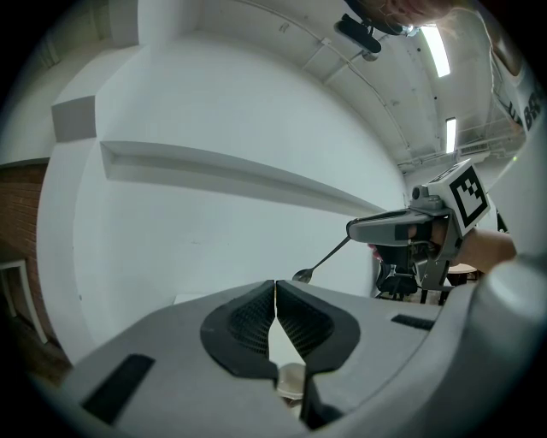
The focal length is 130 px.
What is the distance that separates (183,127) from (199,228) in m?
0.54

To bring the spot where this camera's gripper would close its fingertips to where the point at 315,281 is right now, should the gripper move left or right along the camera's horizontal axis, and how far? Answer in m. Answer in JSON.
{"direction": "right", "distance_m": 0.341}

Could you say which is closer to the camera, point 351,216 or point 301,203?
point 301,203

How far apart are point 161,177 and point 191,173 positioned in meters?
0.17

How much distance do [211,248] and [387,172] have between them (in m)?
3.02

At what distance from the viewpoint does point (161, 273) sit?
1.709ft

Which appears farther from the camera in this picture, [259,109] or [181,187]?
[259,109]

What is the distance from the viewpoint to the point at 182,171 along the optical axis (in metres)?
0.62

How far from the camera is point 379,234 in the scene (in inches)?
5.18

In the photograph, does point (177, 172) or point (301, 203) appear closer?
point (177, 172)

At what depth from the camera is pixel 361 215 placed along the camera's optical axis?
1445 millimetres

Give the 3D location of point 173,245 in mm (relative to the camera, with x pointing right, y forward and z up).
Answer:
(-529, 571, -153)

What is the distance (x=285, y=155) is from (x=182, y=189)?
2.095 ft

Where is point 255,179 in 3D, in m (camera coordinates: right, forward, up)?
(-0.123, 0.830, 0.250)

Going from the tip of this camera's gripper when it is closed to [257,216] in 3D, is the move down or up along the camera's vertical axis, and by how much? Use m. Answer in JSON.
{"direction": "up", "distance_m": 0.054}

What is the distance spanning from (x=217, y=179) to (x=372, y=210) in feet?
6.60

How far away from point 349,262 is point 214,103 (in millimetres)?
1786

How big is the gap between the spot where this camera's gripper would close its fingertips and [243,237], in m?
0.68

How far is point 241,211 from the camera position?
2.506 feet

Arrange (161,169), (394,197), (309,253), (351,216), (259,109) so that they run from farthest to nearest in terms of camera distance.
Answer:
(394,197)
(351,216)
(309,253)
(259,109)
(161,169)

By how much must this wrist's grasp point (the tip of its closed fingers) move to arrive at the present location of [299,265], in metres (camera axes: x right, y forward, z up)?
(0.179, 0.813, -0.312)

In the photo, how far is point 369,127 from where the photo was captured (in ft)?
6.18

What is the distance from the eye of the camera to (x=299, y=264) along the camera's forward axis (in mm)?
923

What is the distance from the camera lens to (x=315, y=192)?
1.07 metres

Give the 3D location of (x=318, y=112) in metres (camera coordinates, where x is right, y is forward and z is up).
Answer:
(0.435, 1.040, 1.038)

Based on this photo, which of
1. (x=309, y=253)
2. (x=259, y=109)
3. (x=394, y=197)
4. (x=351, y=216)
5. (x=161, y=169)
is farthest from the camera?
(x=394, y=197)

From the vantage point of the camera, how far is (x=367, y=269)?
4.936 ft
